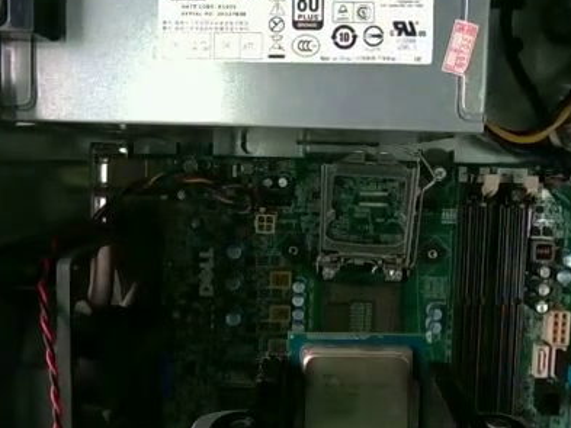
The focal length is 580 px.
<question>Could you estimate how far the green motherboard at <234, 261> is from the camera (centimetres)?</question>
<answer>approximately 31.4 centimetres</answer>
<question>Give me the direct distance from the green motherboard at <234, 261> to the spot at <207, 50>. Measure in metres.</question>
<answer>approximately 0.167 metres</answer>
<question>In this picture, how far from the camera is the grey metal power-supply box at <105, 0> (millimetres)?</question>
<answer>approximately 165 millimetres</answer>
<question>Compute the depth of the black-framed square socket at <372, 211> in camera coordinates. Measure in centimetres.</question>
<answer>approximately 30.6 centimetres</answer>
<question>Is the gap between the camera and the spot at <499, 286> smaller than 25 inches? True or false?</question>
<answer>true</answer>
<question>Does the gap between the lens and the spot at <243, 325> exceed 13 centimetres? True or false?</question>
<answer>true</answer>
